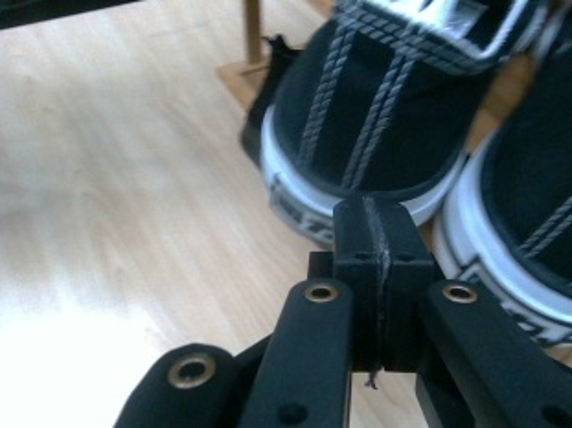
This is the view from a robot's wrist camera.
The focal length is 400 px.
Depth-wise, which is further back, the spot at pixel (298, 245) or the spot at pixel (111, 371)?
A) the spot at pixel (111, 371) B) the spot at pixel (298, 245)
B)

Estimate depth: the spot at pixel (107, 158).
A) 0.41 m B) 0.16 m C) 0.25 m
A)

Please estimate how far the spot at pixel (120, 232) lies from the spot at pixel (107, 158).
A) 0.04 m B) 0.02 m C) 0.19 m D) 0.09 m
D)

How far away from the viewer does the spot at pixel (43, 228) sit?
A) 0.67 m B) 0.36 m
B)

what depth is the spot at pixel (120, 232) at
A) 0.36 m B) 1.06 m C) 0.62 m
A)

Report the depth value at the spot at pixel (212, 302).
A) 0.12 m B) 0.33 m C) 0.55 m D) 0.20 m
B)

Distance of the spot at pixel (22, 146) from the lens?
A) 0.29 m B) 0.41 m
B)

Taking depth into account, what's the distance between the spot at pixel (111, 371) and the spot at pixel (22, 146)?
A) 0.14 m B) 0.25 m C) 0.43 m D) 0.76 m
B)

